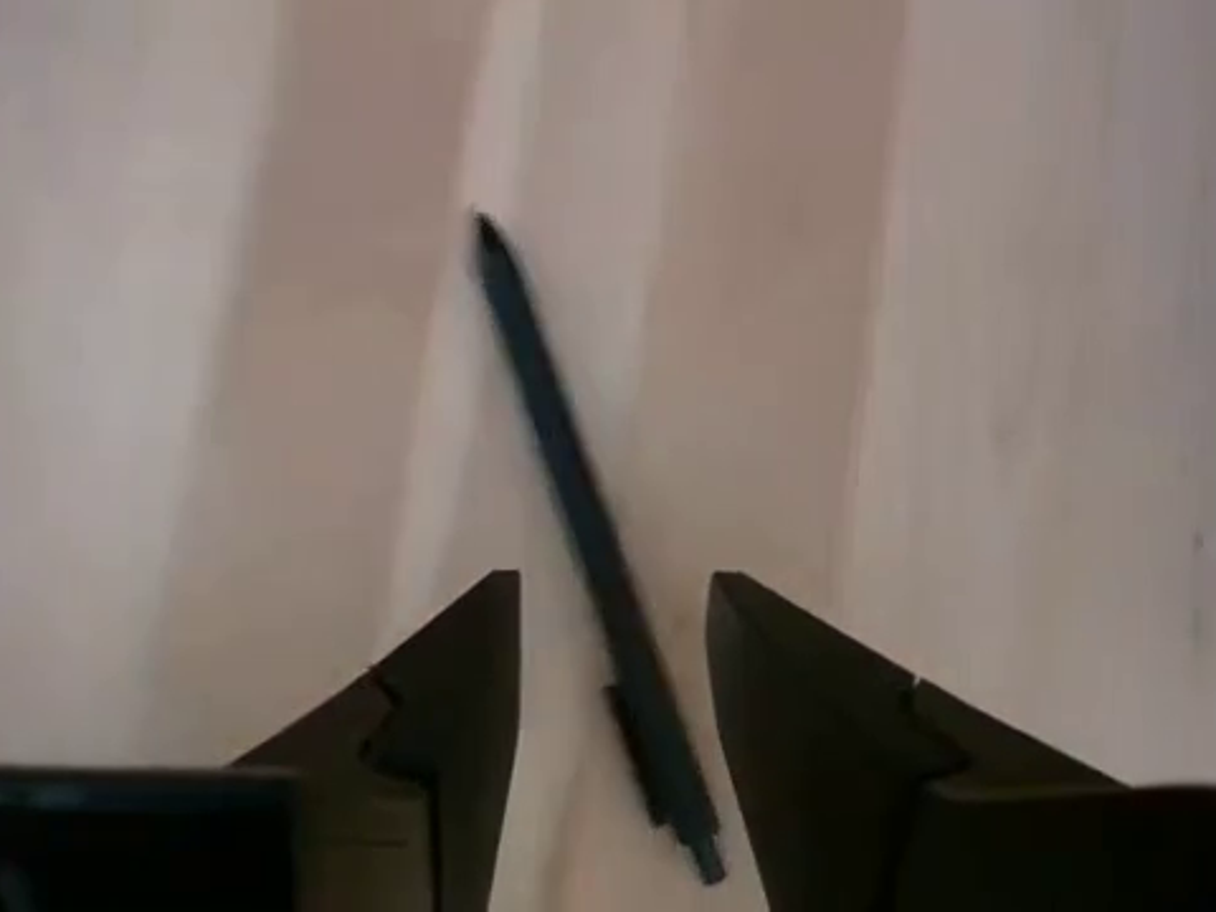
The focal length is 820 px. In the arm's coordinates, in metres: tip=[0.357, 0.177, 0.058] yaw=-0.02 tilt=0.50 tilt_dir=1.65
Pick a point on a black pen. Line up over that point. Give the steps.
Black pen: pixel (581, 518)
Going straight down, the gripper lands at: (607, 602)
Error right in the image ≈ -0.005 m
Error up in the image ≈ 0.018 m
Image right, in the arm's axes = (cos(yaw), sin(yaw)) = (cos(-0.02), sin(-0.02)) = (1.000, -0.020)
Image up, in the arm's axes = (-sin(yaw), cos(yaw)) = (0.020, 1.000)
Move = error right × image right + error up × image up = -0.005 × (1.000, -0.020) + 0.018 × (0.020, 1.000) = (-0.005, 0.018) m
Target = tip + move = (0.357, 0.177) + (-0.005, 0.018) = (0.352, 0.195) m
Length of the move = √((-0.005)² + 0.018²) = 0.019 m
Lined up before moving (within 0.02 m)? 0.019 < 0.02, so yes
